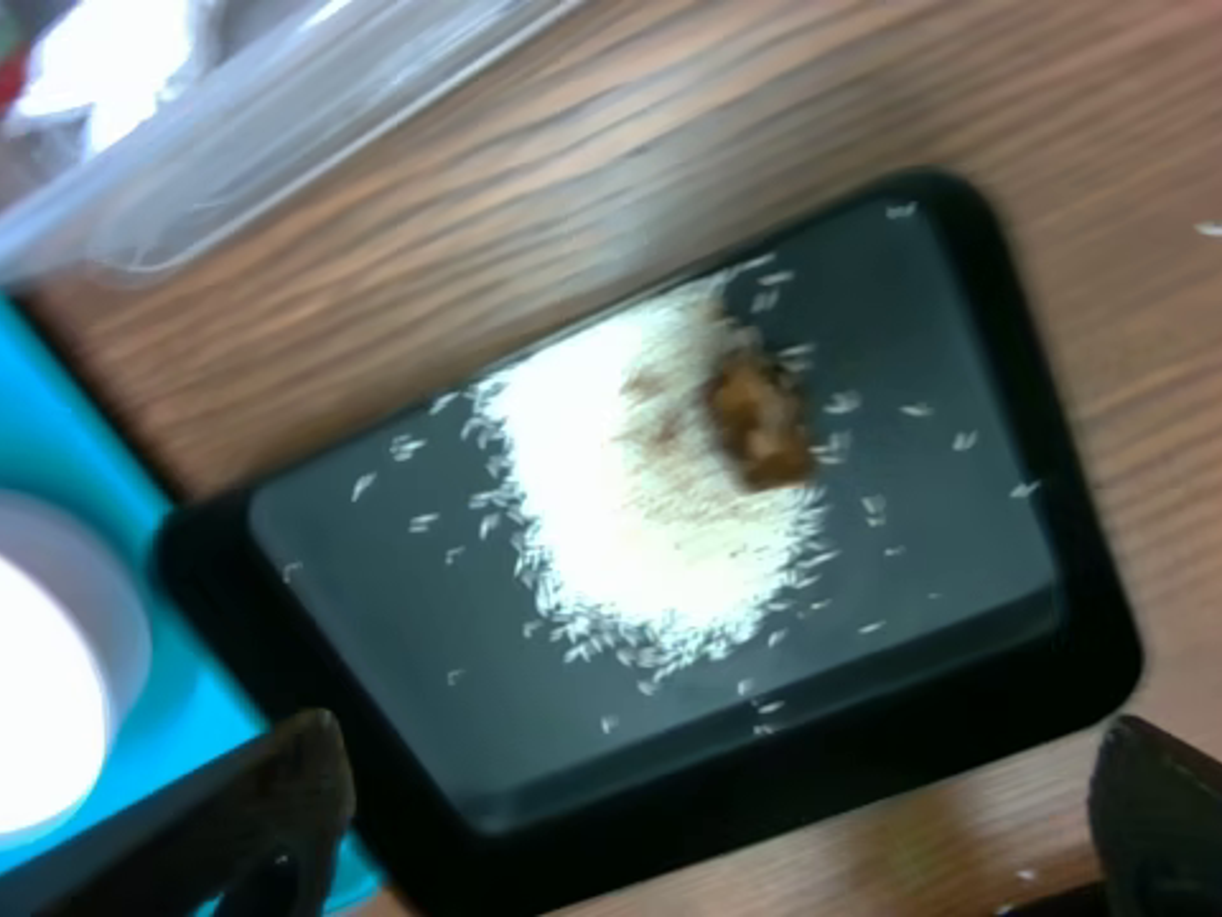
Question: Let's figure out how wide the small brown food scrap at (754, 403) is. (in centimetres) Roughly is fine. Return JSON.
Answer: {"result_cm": 3}

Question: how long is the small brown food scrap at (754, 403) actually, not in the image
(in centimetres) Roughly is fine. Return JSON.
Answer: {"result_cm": 4}

